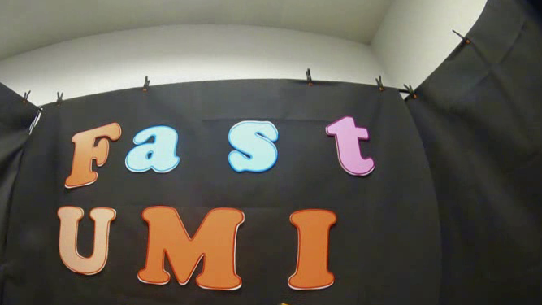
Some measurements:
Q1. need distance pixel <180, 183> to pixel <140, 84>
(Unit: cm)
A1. 77.5

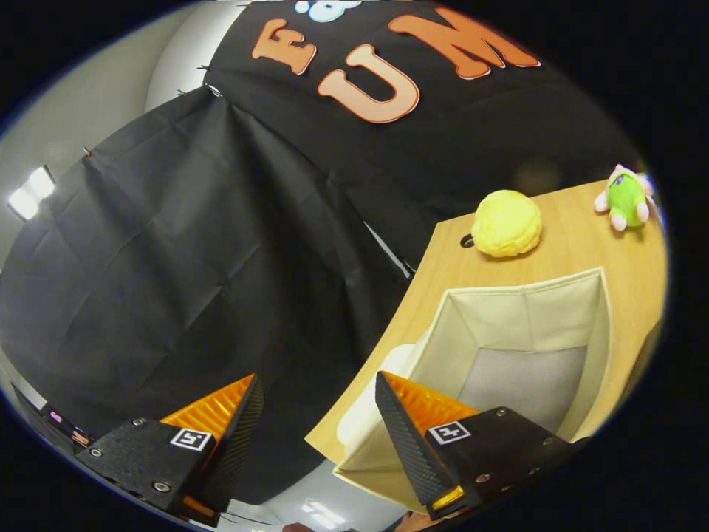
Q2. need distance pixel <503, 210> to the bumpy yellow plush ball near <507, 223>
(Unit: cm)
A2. 3.9

